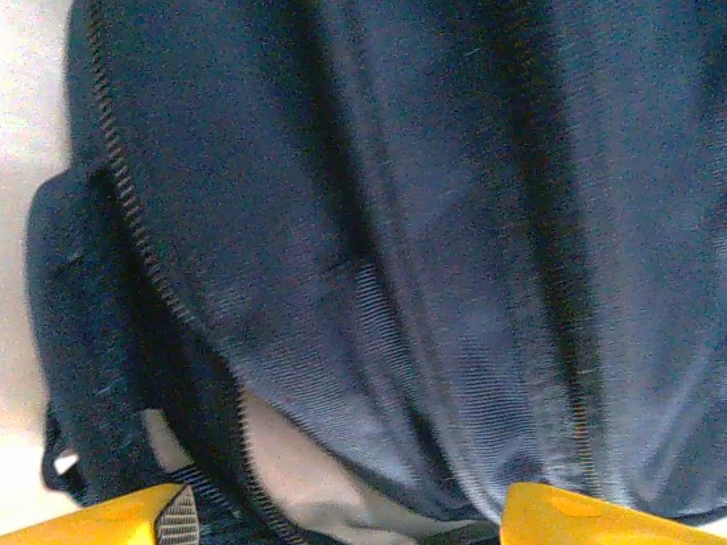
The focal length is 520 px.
<question>How much further along its pointing direction must the tool tip go to reach the level of the backpack seen at 445,238? A rough figure will do. Tell me briefly.</question>
<answer>About 1 inch along the axis.</answer>
<question>Side of the backpack seen at 445,238 with respect to the end effector: left or right? Tell me briefly.</question>
<answer>It's right for the backpack seen at 445,238.</answer>
